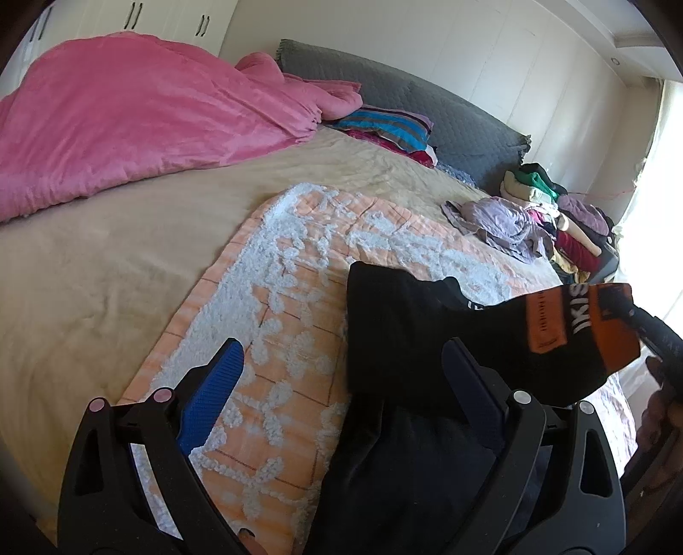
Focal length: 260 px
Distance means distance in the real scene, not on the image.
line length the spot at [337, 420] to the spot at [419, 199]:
75.1 cm
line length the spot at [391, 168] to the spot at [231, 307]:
96.4 cm
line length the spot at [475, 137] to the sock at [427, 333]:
198.9 cm
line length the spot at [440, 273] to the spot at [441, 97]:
185.1 cm
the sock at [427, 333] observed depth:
25.2 cm
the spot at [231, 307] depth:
23.8 cm
